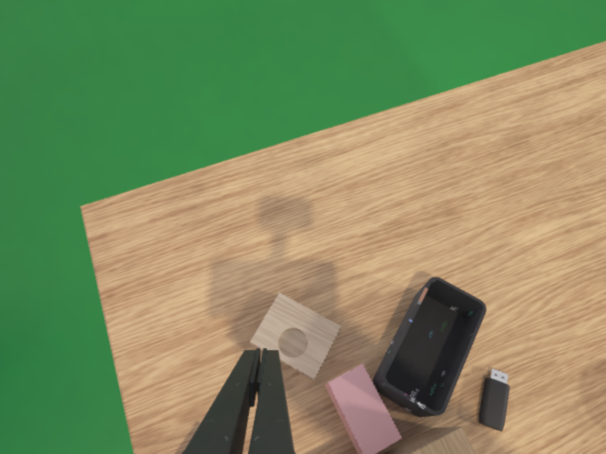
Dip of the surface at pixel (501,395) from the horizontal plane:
2°
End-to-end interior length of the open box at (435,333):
3.9 inches
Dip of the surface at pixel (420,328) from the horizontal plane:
0°
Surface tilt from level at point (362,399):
0°
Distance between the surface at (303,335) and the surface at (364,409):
3.2 inches
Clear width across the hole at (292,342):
1.0 inches
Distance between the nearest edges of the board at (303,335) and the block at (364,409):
0.4 inches
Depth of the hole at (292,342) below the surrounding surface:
0.3 inches
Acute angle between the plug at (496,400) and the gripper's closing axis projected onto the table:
69°
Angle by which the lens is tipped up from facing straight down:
26°
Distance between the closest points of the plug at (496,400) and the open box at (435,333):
1.2 inches
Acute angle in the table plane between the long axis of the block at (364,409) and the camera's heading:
30°
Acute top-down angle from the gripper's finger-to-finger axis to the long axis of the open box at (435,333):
59°
